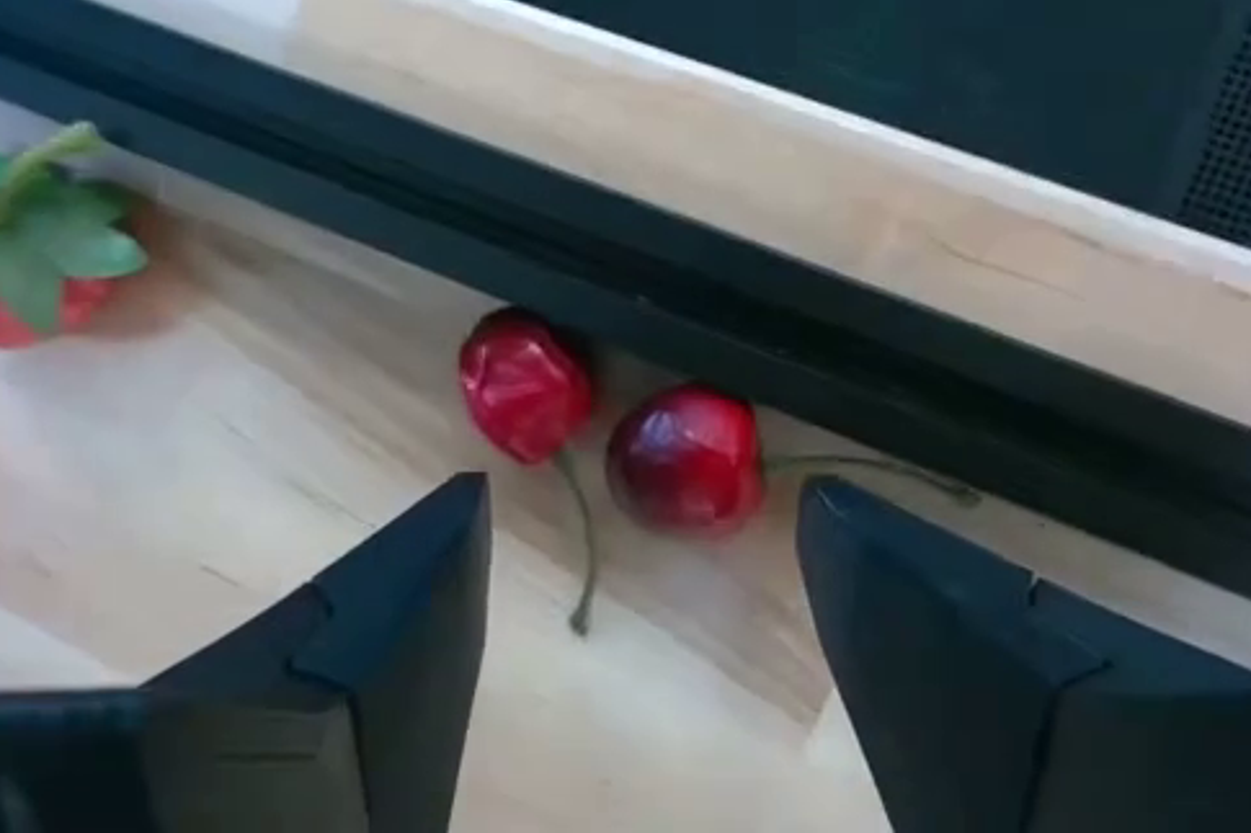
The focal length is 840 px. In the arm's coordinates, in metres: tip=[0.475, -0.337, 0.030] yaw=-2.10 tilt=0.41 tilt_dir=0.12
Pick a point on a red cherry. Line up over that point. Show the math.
Red cherry: pixel (684, 455)
Going straight down, the gripper lands at: (681, 497)
Gap right in the picture ≈ 0.000 m
Gap up in the picture ≈ 0.006 m
Picture right, in the arm's axes = (cos(yaw), sin(yaw)) = (cos(-2.10), sin(-2.10)) = (-0.505, -0.863)
Picture up, in the arm's axes = (-sin(yaw), cos(yaw)) = (0.863, -0.505)
Move = gap right × picture right + gap up × picture up = 0.000 × (-0.505, -0.863) + 0.006 × (0.863, -0.505) = (0.005, -0.003) m
Target = tip + move = (0.475, -0.337) + (0.005, -0.003) = (0.480, -0.340) m
Distance to move = √(0.005² + (-0.003)²) = 0.006 m
Lined up before moving (within 0.02 m)? 0.006 < 0.02, so yes
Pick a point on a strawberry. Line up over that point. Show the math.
Strawberry: pixel (3, 254)
Going straight down, the gripper lands at: (681, 497)
Gap right in the picture ≈ -0.105 m
Gap up in the picture ≈ 0.035 m
Picture right, in the arm's axes = (cos(yaw), sin(yaw)) = (cos(-2.10), sin(-2.10)) = (-0.505, -0.863)
Picture up, in the arm's axes = (-sin(yaw), cos(yaw)) = (0.863, -0.505)
Move = gap right × picture right + gap up × picture up = -0.105 × (-0.505, -0.863) + 0.035 × (0.863, -0.505) = (0.083, 0.073) m
Target = tip + move = (0.475, -0.337) + (0.083, 0.073) = (0.558, -0.264) m
Distance to move = √(0.083² + 0.073²) = 0.111 m
Lined up before moving (within 0.02 m)? 0.111 ≥ 0.02, so no
